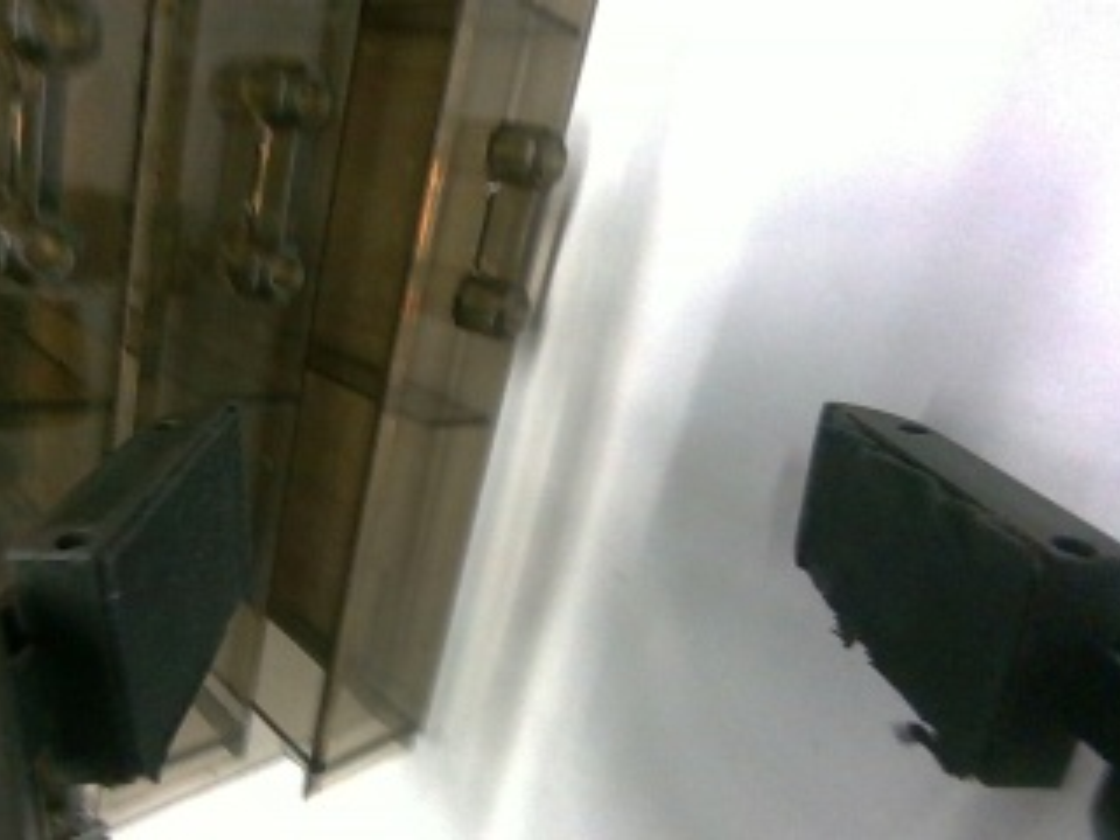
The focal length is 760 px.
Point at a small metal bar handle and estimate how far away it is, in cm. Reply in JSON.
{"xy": [523, 148], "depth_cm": 12.4}
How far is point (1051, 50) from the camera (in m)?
0.093
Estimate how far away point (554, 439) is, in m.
0.146
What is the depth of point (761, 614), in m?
0.122
